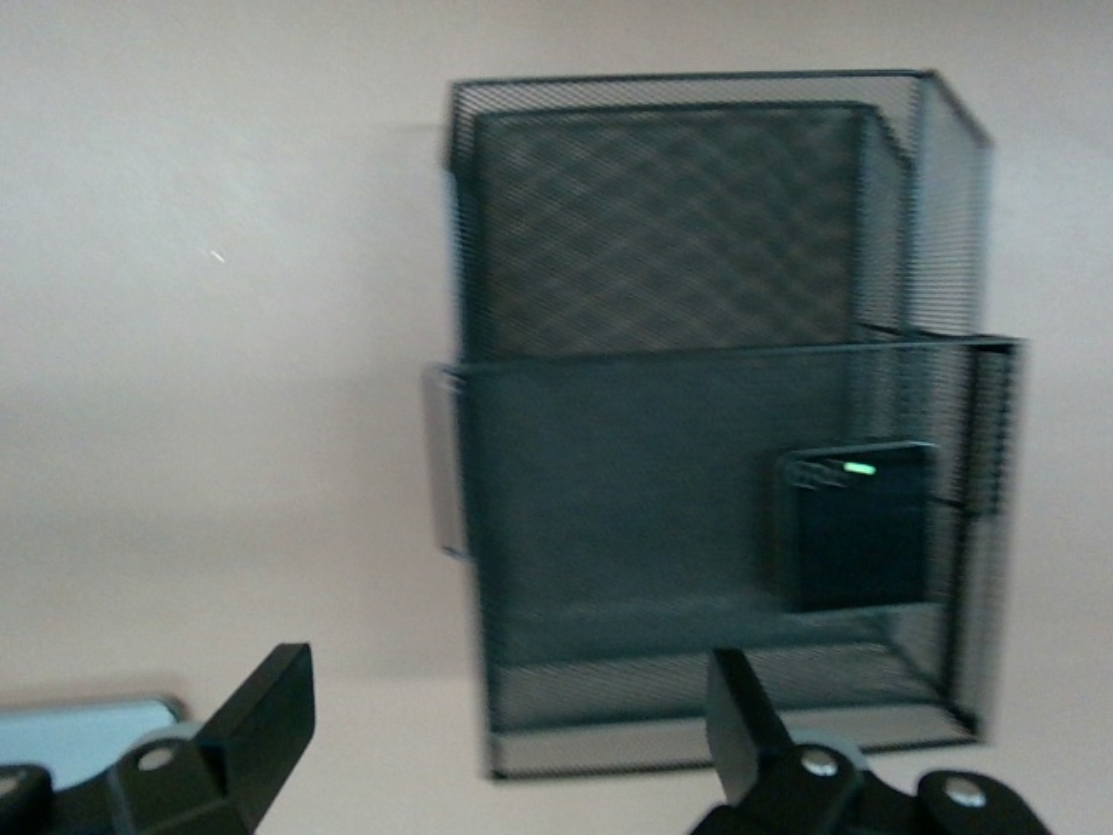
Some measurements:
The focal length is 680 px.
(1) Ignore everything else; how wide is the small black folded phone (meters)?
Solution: 0.071 m
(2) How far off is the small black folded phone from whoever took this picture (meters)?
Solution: 0.314 m
